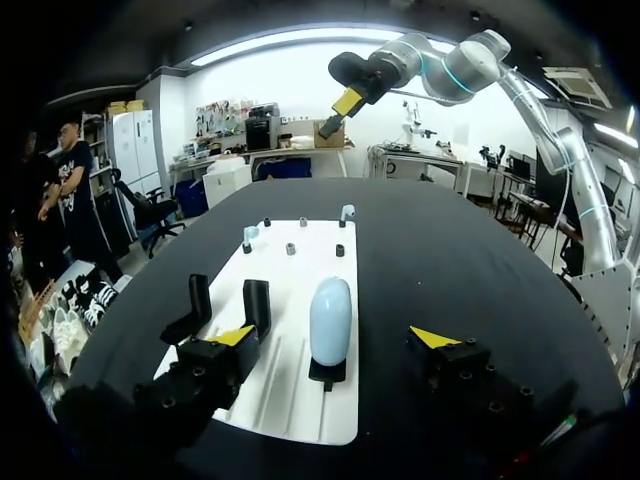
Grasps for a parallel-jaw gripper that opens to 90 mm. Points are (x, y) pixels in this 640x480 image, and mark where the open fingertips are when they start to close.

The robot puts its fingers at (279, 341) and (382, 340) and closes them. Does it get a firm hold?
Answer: Yes

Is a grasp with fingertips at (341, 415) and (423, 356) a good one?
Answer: No

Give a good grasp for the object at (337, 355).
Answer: [[295, 334], [367, 336]]

